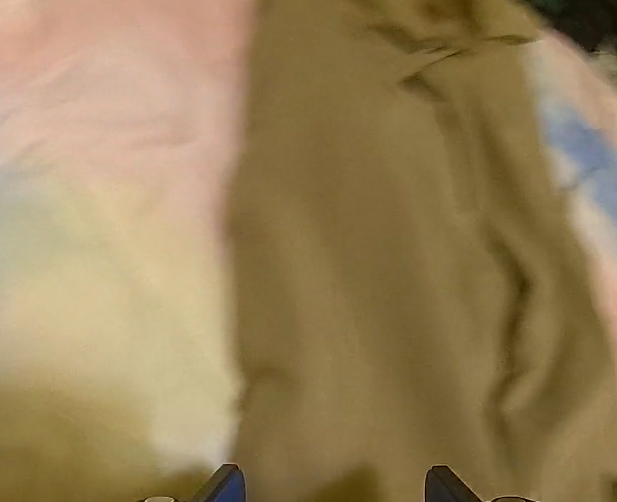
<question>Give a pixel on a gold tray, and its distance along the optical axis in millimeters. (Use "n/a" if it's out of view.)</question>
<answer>n/a</answer>
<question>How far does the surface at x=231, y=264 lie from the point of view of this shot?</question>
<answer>That's 223 millimetres.</answer>
